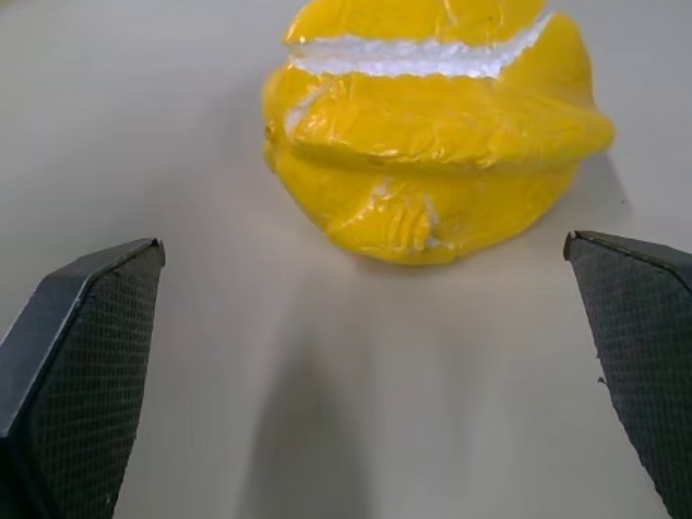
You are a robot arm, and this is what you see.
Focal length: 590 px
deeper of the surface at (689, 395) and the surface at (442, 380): surface at (442, 380)
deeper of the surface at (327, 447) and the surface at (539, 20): surface at (539, 20)
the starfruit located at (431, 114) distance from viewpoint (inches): 5.3
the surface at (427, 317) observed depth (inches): 5.7
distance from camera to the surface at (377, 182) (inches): 5.5
